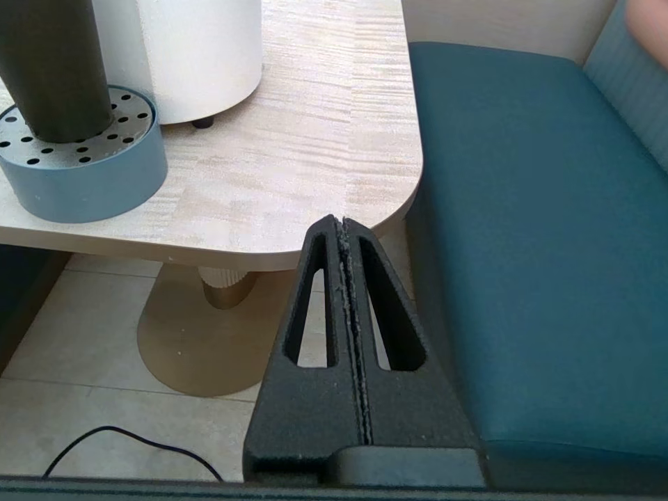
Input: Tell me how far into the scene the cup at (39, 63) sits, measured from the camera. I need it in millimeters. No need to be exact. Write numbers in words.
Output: Two hundred sixty-two millimetres
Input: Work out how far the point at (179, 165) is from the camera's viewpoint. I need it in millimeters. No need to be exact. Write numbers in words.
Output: Three hundred seventy-six millimetres
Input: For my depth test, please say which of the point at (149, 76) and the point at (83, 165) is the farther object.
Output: The point at (149, 76)
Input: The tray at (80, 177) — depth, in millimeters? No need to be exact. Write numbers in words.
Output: Two hundred eighty-nine millimetres
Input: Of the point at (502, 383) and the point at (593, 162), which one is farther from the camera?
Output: The point at (593, 162)
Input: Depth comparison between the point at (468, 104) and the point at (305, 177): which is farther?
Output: The point at (468, 104)
